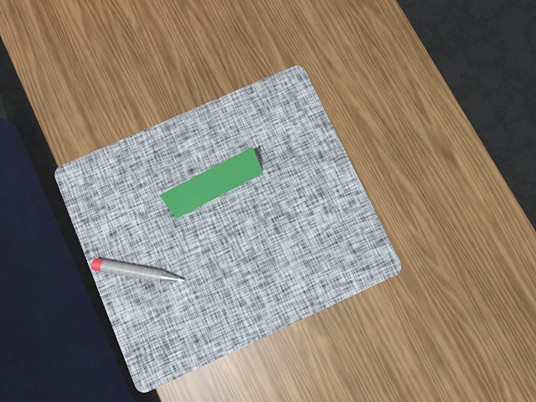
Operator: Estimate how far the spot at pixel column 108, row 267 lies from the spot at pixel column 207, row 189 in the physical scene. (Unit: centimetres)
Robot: 16.2 cm.
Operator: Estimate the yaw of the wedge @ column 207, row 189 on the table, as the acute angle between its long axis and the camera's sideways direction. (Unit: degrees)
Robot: 28°.
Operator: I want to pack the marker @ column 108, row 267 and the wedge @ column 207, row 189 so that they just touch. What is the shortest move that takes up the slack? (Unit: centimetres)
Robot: 7.1 cm.
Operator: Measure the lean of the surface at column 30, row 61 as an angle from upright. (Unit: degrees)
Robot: 90°.
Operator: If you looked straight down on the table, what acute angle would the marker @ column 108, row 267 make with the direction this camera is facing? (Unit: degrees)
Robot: 79°.
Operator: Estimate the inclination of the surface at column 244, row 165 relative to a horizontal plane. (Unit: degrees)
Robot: 56°.
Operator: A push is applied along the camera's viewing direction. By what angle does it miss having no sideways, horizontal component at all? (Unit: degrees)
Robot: 9°.
